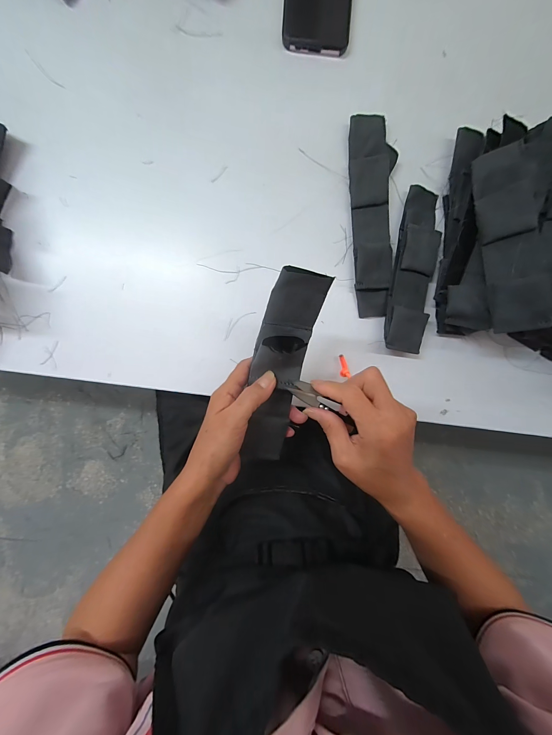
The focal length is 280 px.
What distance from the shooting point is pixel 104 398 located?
1.14 meters

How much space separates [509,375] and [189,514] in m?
0.42

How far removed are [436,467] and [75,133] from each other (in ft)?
4.64

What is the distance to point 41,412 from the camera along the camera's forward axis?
1107 millimetres

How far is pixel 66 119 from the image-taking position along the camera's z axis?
1.062 ft

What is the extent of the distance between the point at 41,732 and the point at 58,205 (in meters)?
0.46

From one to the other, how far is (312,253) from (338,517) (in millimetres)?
325

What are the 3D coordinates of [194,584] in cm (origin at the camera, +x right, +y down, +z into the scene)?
(-9.1, 24.3, 31.1)

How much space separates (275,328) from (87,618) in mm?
295

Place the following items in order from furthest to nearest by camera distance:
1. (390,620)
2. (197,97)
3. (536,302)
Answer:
(197,97) > (536,302) > (390,620)

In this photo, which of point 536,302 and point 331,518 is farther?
point 331,518

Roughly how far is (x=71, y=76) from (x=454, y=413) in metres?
0.62

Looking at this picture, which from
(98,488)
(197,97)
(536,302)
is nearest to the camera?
(536,302)

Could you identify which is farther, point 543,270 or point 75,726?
point 543,270

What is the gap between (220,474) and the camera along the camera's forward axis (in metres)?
0.24

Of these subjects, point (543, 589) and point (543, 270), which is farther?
point (543, 589)

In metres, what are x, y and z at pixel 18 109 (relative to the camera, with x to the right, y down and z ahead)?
(-0.295, -0.297, 0.319)

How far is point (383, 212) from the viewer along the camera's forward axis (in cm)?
34.1

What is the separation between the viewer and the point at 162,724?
0.14 m

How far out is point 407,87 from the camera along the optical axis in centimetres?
34.3

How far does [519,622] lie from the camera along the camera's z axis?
230 mm

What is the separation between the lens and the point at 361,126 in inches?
12.93

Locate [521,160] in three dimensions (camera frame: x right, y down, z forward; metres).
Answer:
(0.252, -0.213, 0.285)
